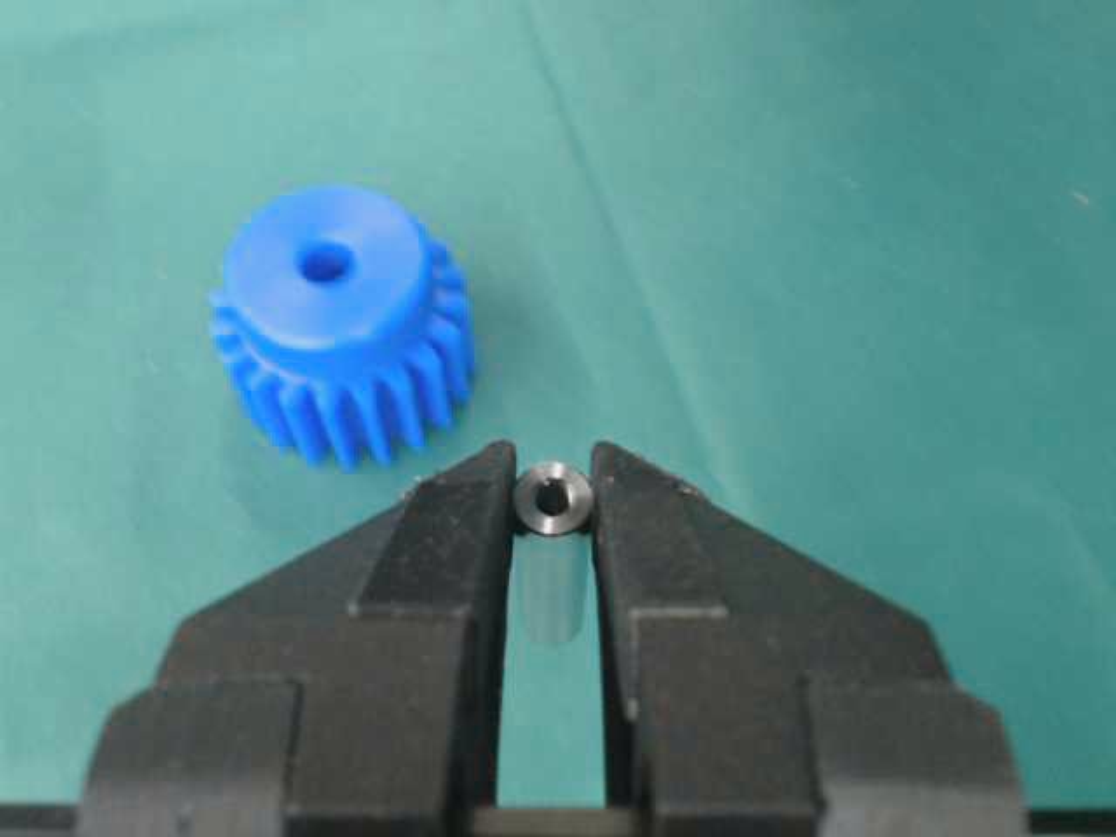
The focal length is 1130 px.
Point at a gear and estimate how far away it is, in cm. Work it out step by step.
Position in the image: (342, 323)
Edges: (281, 197), (403, 440)
Size in pixels = √((403 - 281)² + (440 - 197)²) = 272 px
Real size ≈ 6.8 cm
Distance from the camera = focal length · real size / size in pixels = 1130 · 6.8 / 272 = 28.2 cm
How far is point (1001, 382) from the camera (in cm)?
30.2
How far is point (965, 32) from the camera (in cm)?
37.1
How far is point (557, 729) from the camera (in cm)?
25.7
